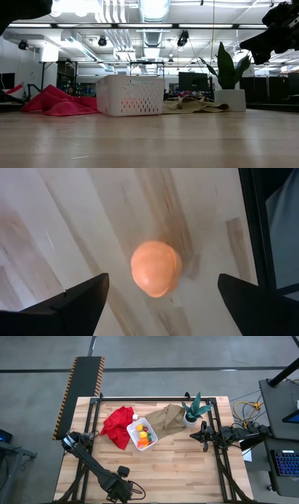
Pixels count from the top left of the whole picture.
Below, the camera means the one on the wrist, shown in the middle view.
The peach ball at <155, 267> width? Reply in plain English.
The real-world width of the peach ball at <155, 267> is close to 59 mm.
